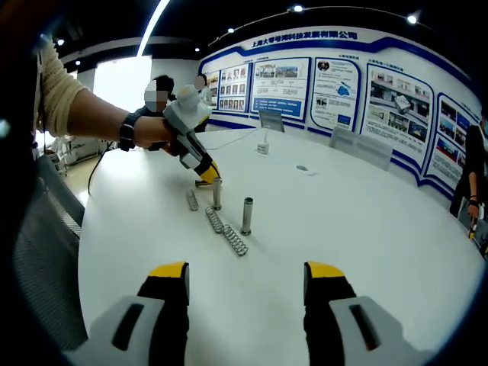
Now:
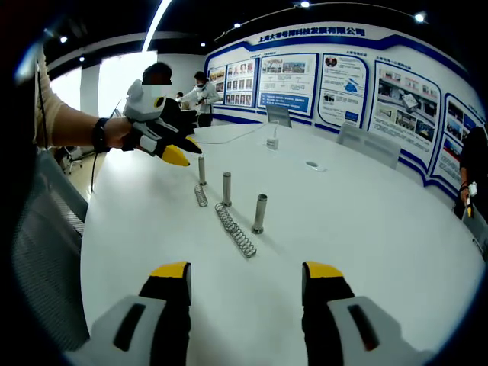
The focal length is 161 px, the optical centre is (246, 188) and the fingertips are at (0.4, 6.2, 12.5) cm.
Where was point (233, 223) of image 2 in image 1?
[223, 225]
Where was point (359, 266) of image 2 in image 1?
[355, 266]
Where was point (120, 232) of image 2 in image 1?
[117, 234]
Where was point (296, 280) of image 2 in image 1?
[293, 280]
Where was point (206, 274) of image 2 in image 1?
[202, 275]
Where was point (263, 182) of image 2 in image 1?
[254, 187]
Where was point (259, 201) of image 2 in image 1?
[246, 204]
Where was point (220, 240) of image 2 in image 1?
[211, 242]
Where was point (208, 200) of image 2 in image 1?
[199, 204]
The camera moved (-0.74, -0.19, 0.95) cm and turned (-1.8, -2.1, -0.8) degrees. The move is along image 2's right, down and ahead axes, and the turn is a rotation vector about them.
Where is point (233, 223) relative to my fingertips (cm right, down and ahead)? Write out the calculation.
Match in image 1: (223, 225)
Lens distortion: small
Without the rotation = (223, 225) rotated by (1.8, 2.1, 0.8) degrees = (229, 219)
Parallax in x = 229 - 233 = -4 px, too small to triangulate
Estimated depth ≈ 22.1 cm
Right of the camera = (x - centre x) × depth / focal length = (233 - 246) × 22.1 / 161 = -1.8 cm
Down from the camera = (y - centre y) × depth / focal length = (223 - 188) × 22.1 / 161 = 4.8 cm
From the fingertips = (right, down, depth) - fingertips = (-1.8, 4.8, 22.1) - (0.4, 6.2, 12.5) = (-2.2, -1.4, 9.6) cm
Between the fingers? no
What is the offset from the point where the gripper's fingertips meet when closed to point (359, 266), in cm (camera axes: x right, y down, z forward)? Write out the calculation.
Match in image 1: (355, 266)
Lens distortion: too large to triangulate
Estimated depth ≈ 16.2 cm
Right of the camera ≈ 15.5 cm
Down from the camera ≈ 10.7 cm
From the fingertips = (right, down, depth) - fingertips = (15.5, 10.7, 16.2) - (0.4, 6.2, 12.5) = (15.1, 4.5, 3.7) cm
Between the fingers? no
